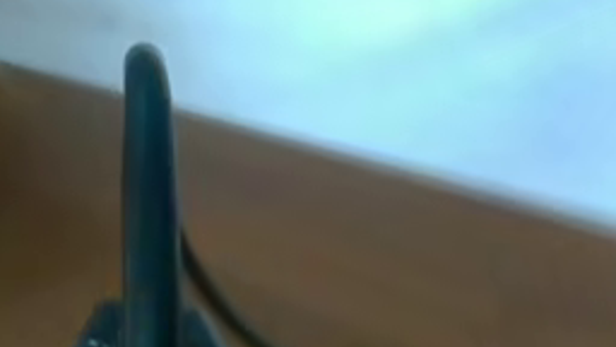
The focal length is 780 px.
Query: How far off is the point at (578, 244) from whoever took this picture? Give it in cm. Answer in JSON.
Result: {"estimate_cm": 60.0}
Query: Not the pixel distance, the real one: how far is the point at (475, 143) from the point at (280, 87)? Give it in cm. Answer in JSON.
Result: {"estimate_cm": 18.4}
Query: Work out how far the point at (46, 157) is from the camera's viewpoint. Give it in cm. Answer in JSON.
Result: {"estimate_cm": 88.9}
